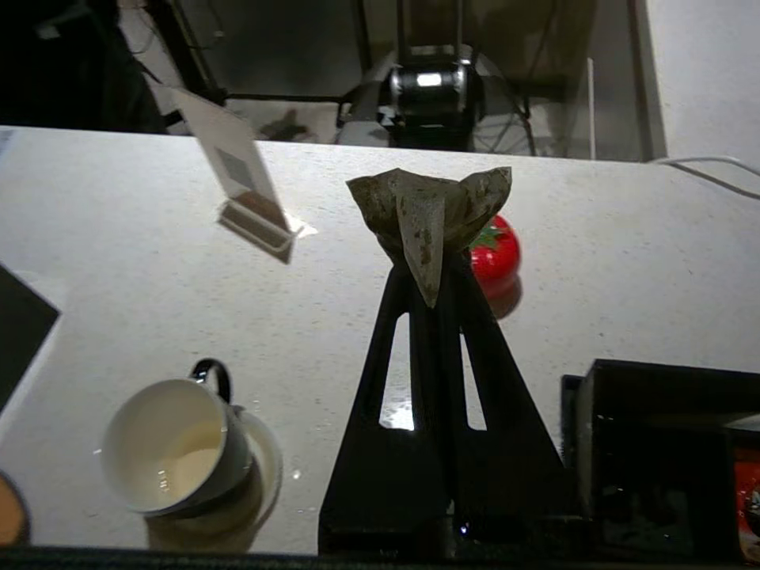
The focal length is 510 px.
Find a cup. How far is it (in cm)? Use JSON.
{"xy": [176, 457], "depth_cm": 40.8}
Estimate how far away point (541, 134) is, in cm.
162.8
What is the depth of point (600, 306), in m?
0.461
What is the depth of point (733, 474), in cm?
30.7
